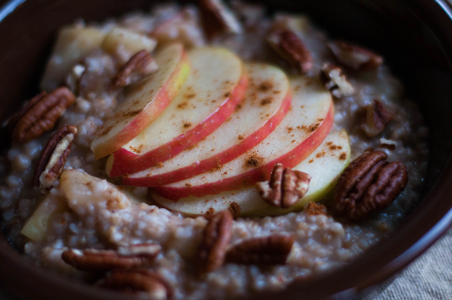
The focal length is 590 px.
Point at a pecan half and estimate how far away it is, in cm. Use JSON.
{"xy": [103, 260], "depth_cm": 17.6}
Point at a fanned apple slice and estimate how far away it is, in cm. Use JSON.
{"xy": [250, 196], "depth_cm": 19.9}
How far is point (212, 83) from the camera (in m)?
0.223
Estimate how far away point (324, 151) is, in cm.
20.9
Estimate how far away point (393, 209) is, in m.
0.199
